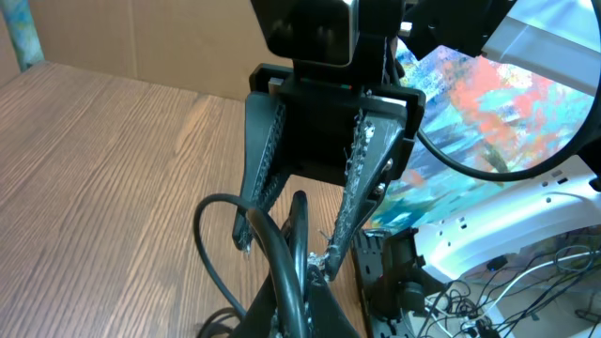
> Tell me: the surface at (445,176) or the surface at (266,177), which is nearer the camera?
The surface at (266,177)
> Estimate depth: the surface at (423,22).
0.195 m
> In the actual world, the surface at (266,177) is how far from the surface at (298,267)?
0.086 m
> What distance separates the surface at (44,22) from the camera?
0.688 m
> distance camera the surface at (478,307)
1.528 m
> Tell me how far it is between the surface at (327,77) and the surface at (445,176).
1.063 m
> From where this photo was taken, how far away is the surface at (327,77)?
0.181 m
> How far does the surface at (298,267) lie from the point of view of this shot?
0.086 m
